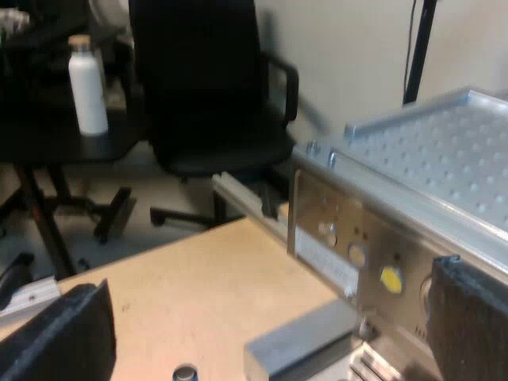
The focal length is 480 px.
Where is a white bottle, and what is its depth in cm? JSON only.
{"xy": [87, 83], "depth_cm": 124.7}
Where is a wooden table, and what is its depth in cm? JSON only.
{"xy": [206, 286], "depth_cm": 70.4}
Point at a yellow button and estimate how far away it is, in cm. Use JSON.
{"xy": [390, 278], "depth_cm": 31.0}
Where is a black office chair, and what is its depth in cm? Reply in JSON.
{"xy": [214, 95], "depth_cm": 178.4}
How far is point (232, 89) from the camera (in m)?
1.815
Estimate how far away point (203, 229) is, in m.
2.053
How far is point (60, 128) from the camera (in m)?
1.328
